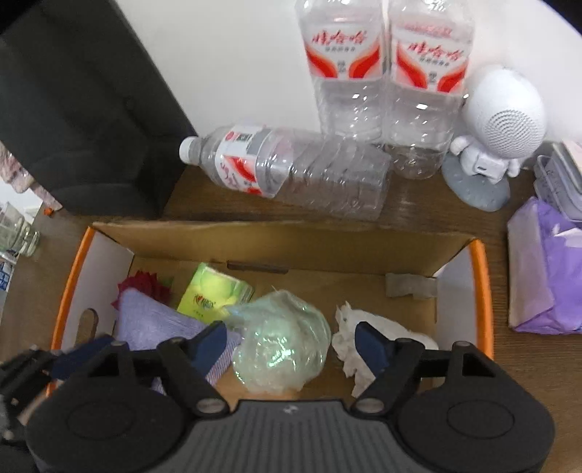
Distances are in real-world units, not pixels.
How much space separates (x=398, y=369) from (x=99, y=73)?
1.004ft

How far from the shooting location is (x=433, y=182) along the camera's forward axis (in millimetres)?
238

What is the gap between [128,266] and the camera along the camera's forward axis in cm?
26.1

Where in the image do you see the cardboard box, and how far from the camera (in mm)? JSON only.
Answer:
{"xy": [451, 251], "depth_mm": 156}

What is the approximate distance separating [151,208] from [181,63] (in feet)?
0.557

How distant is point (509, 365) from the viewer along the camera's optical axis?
0.511ft

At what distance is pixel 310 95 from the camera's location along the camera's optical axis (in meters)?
0.239

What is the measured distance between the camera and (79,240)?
318mm

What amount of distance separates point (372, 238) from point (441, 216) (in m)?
0.113

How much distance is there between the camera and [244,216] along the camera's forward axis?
264 mm

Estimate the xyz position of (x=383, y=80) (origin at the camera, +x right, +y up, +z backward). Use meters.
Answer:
(0.068, 0.134, -0.158)

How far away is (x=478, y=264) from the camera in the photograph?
0.130 m

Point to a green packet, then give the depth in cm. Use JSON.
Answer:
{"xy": [215, 295], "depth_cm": 21.0}

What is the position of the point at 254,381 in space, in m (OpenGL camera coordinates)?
(-0.022, -0.073, -0.154)

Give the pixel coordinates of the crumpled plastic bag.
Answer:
(280, 349)

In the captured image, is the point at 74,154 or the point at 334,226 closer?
the point at 334,226

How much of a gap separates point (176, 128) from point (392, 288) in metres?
0.299

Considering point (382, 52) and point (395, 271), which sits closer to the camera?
point (382, 52)

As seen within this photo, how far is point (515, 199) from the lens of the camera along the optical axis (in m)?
0.209

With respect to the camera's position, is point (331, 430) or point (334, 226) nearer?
point (331, 430)
